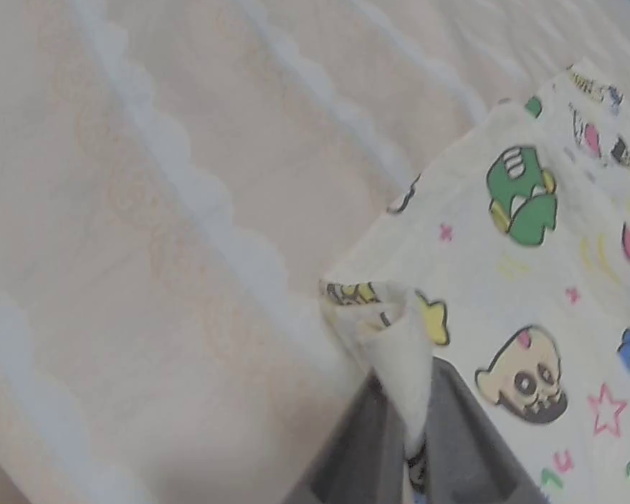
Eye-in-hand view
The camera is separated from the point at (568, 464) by 12 cm.
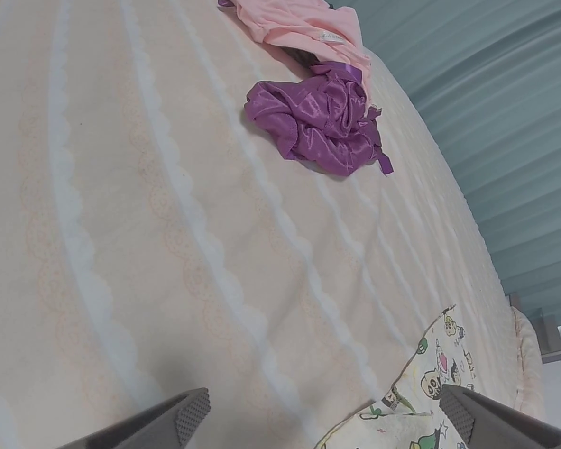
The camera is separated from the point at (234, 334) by 15 cm.
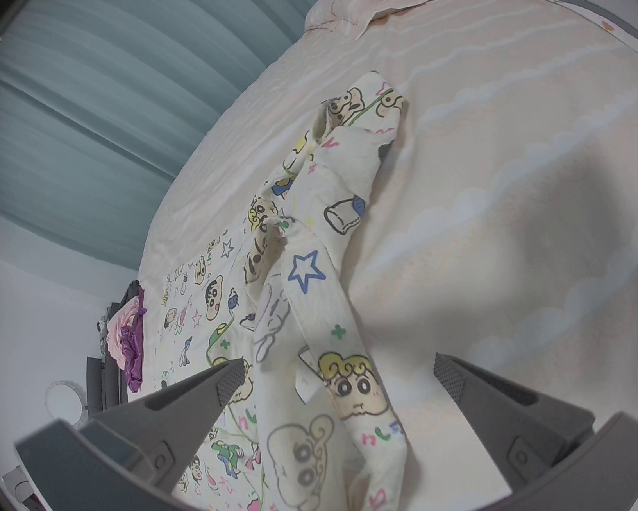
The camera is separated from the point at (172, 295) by 36 cm.
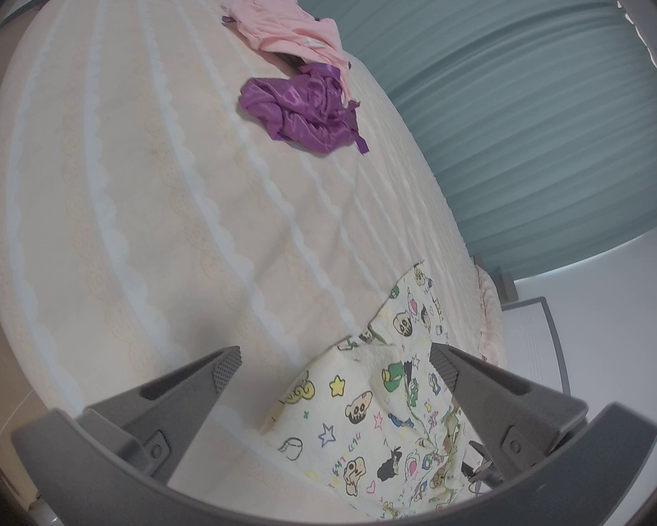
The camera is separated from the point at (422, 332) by 34 cm.
